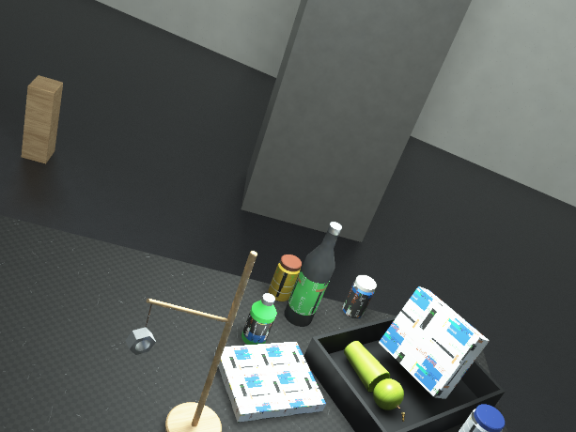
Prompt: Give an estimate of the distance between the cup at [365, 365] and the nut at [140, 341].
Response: That's roughly 0.67 m.

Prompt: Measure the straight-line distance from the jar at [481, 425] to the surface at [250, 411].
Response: Straight line: 0.50 m.

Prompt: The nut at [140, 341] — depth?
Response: It's about 1.06 m away.

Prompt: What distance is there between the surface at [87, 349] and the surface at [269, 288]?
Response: approx 0.51 m

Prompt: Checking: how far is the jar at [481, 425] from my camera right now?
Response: Estimated at 1.40 m.

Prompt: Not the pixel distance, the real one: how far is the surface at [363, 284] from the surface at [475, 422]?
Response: About 0.46 m.

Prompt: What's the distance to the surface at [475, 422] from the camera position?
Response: It's roughly 1.41 m from the lens.

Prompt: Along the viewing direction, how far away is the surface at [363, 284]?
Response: Approximately 1.72 m.

